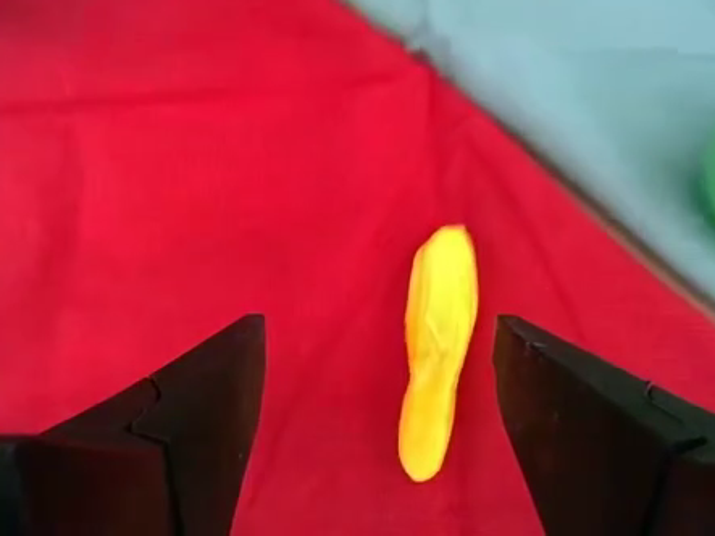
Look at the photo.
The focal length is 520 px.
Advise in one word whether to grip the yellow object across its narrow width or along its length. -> Width
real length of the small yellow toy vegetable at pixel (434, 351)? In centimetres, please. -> 6.6
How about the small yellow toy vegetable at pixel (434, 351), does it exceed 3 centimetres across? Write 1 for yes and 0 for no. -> 0
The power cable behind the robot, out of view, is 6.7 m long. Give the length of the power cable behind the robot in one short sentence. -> The power cable is 6.7 m long.
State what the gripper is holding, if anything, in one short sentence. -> The gripper doesn't appear to be holding anything.
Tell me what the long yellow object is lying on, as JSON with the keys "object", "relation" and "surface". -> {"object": "long yellow object", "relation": "on", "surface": "red cloth"}
